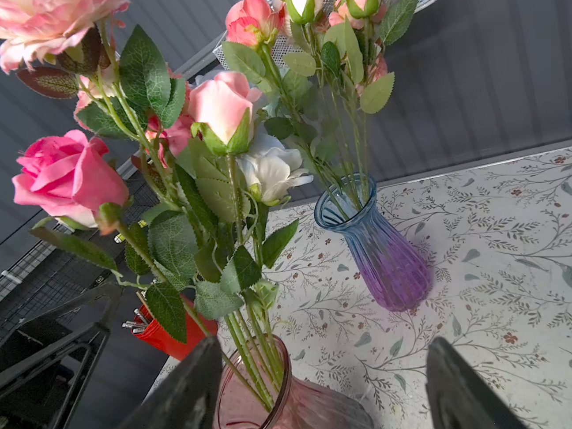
[INFO] the blue-to-purple vase at x=393, y=269 offset left or right: Right by 10.9 centimeters
[INFO] the deep pink rose at x=66, y=181 sideways correction: Left by 16.4 centimeters
[INFO] range to the pink vase at x=317, y=421 from gripper tips: 30.2 centimeters
